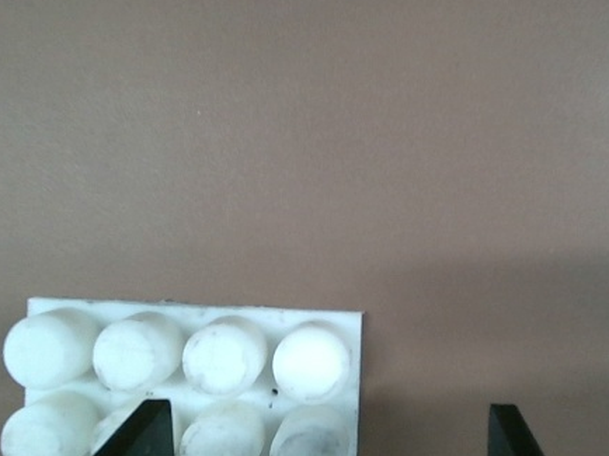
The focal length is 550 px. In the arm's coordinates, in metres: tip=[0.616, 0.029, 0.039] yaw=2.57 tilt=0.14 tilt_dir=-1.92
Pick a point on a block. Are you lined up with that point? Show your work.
Block: at (260, 383)
Where the gripper would land: (341, 391)
Error right in the image: about -0.032 m
Error up in the image: about -0.003 m
Image right, in the arm's axes = (cos(yaw), sin(yaw)) = (cos(2.57), sin(2.57)) = (-0.841, 0.541)
Image up, in the arm's axes = (-sin(yaw), cos(yaw)) = (-0.541, -0.841)
Move = error right * image right + error up * image up = -0.032 * (-0.841, 0.541) + (-0.003) * (-0.541, -0.841) = (0.029, -0.015) m
New position = tip + move = (0.616, 0.029) + (0.029, -0.015) = (0.645, 0.014) m
Length of the move = sqrt(0.029^2 + (-0.015)^2) = 0.033 m
Lined up (within 0.02 m)? 0.033 >= 0.02, so no
